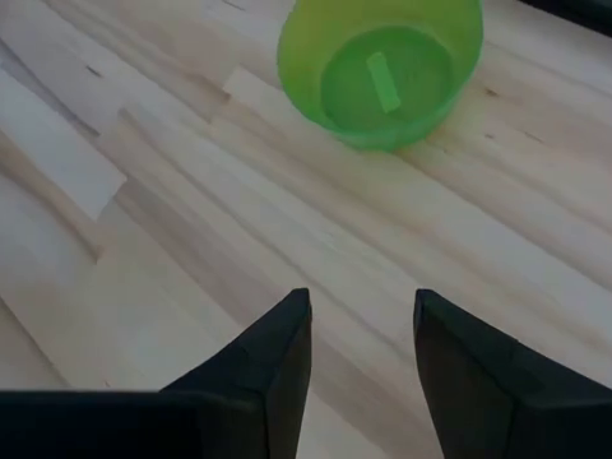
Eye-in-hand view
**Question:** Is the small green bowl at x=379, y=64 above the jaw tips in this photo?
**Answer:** Yes

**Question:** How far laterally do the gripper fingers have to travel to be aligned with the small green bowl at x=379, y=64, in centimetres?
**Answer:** Right 2.7 centimetres

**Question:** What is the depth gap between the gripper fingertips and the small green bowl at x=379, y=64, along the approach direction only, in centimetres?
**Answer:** 20.9 centimetres

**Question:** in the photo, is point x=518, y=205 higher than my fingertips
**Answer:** Yes

